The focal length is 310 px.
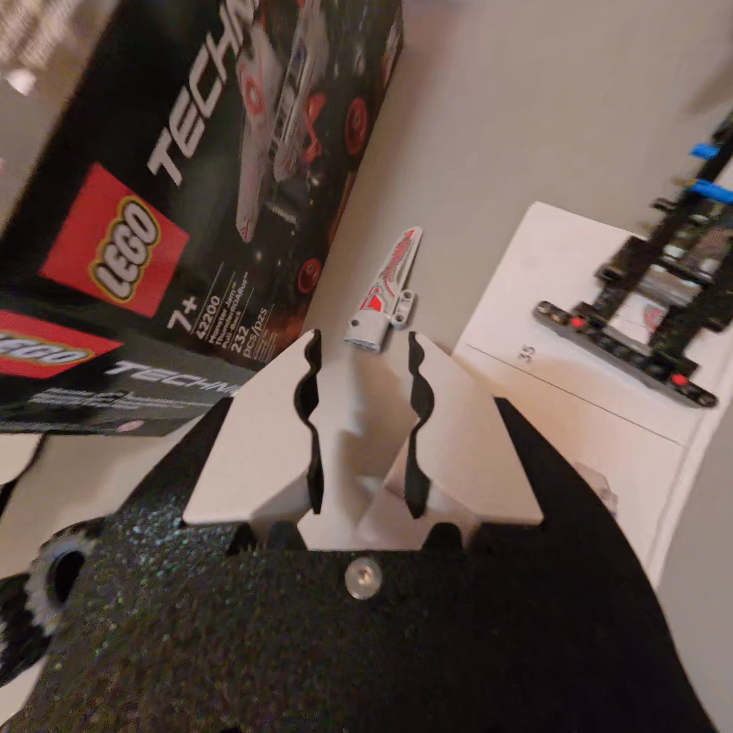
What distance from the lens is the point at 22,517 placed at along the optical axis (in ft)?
0.680

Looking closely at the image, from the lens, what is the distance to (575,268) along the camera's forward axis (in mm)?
177

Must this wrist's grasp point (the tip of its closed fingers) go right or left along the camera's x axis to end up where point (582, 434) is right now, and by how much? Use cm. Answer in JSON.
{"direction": "right", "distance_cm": 11.2}

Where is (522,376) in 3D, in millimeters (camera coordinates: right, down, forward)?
(86, 6, 171)

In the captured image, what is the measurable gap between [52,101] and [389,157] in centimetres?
19.0

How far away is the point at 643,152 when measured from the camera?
0.183 metres

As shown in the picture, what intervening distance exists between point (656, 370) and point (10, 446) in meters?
0.397

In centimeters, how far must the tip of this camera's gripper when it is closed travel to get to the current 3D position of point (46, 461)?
24.3

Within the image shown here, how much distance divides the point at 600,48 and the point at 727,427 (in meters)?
0.243

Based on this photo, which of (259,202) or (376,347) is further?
(376,347)

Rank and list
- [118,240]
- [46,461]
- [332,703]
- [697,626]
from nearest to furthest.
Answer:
[332,703], [118,240], [697,626], [46,461]

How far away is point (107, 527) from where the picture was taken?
18.1 cm

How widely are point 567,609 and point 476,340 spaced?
14.5 cm

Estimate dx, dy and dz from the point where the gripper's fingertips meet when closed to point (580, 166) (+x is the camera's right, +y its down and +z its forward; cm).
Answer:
(13.1, -10.8, 3.6)

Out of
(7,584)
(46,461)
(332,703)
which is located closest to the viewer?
(332,703)

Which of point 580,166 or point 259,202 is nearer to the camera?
point 259,202

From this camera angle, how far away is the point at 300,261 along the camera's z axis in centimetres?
17.2

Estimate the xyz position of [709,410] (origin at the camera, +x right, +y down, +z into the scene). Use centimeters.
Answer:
(17.1, 2.2, 15.3)

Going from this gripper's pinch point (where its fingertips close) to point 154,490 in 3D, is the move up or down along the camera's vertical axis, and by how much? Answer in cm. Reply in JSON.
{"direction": "down", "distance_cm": 4.1}

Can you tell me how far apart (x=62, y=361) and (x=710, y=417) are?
10.69 inches

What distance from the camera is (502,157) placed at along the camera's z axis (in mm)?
198

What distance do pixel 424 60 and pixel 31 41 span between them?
0.791 ft

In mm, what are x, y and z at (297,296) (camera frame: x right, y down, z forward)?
(-41, -42, 182)

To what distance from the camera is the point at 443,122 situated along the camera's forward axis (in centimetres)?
21.0

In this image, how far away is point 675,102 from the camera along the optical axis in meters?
0.185

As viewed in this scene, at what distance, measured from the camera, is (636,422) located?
0.515 ft

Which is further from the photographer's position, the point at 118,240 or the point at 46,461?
the point at 46,461
